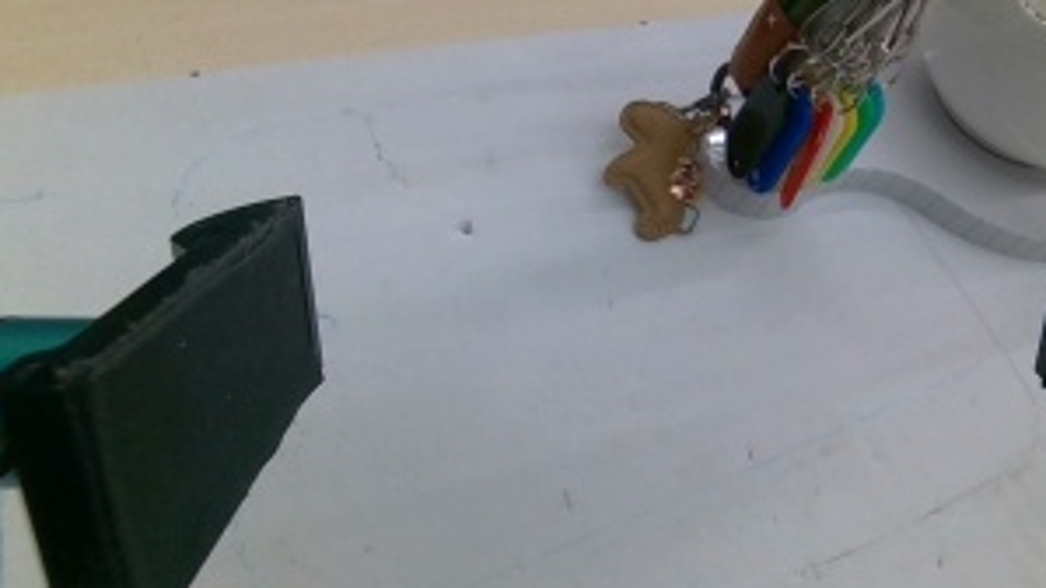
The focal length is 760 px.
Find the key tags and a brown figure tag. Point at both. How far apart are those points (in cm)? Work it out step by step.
Key tags: at (799, 127), depth ≈ 26.0 cm
Brown figure tag: at (655, 173), depth ≈ 30.3 cm
Gap in the image plane ≈ 4.8 cm
Depth gap = 30.3 − 26.0 = 4.3 cm
Straight-line distance = √(gap in the image plane² + depth gap²) = √(4.8² + 4.3²) = 6.4 cm
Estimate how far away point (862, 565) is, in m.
0.24
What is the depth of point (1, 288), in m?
0.23
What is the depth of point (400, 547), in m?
0.21
